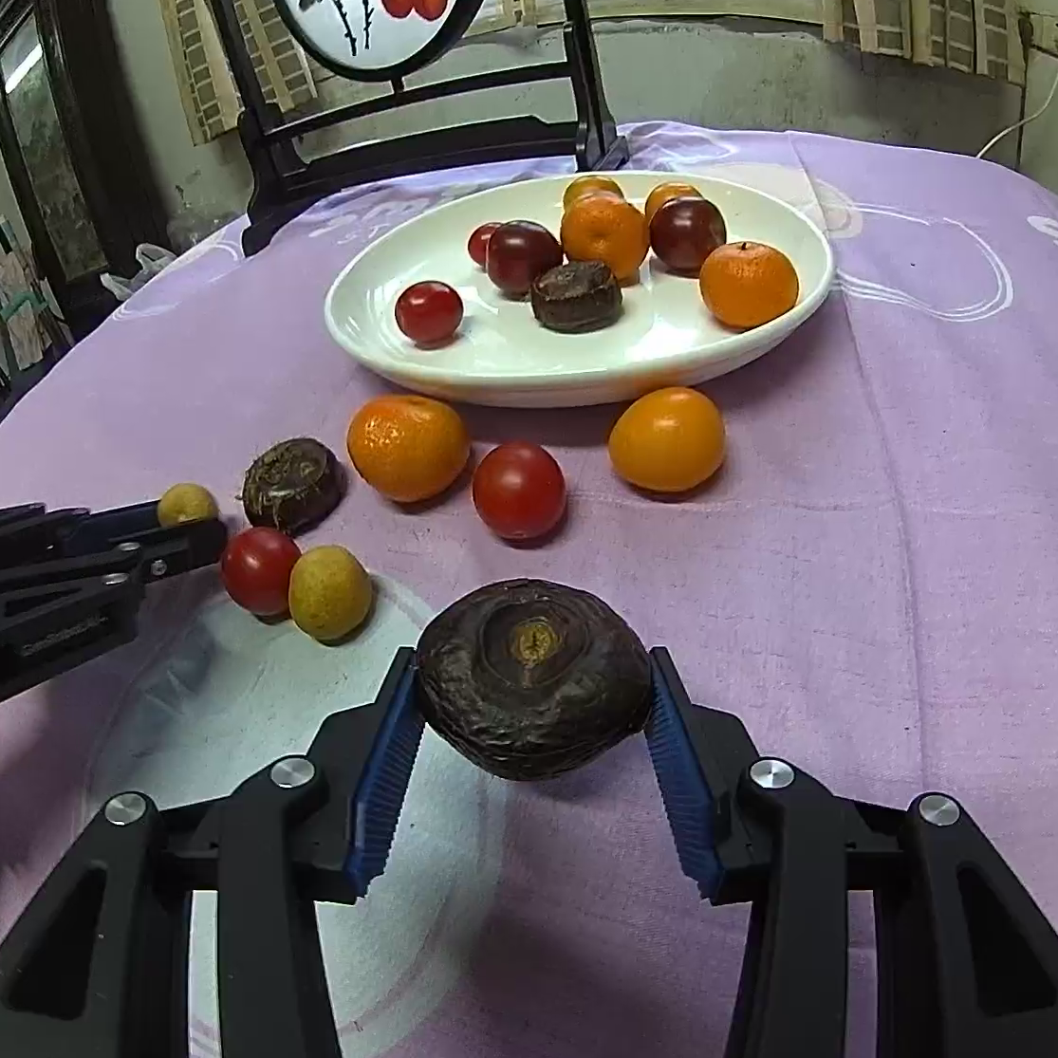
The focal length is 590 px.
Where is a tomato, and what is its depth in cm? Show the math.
Position in the image: (518, 482)
Edge pixels: (519, 442), (519, 539)
Apparent size = 539 − 442 = 97 px
Actual size ≈ 3.1 cm
Depth = focal length × actual size ÷ apparent size = 590 × 3.1 ÷ 97 = 18.9 cm
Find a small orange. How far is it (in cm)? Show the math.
Position in the image: (407, 444)
Edge pixels: (347, 448), (469, 448)
Apparent size = 469 − 347 = 122 px
Actual size ≈ 4.3 cm
Depth = focal length × actual size ÷ apparent size = 590 × 4.3 ÷ 122 = 20.8 cm
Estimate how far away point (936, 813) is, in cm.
6.1
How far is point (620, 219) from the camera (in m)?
0.260
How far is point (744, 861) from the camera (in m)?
0.063
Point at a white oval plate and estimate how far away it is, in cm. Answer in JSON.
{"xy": [502, 358], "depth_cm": 25.5}
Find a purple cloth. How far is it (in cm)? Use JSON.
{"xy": [987, 550], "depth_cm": 15.0}
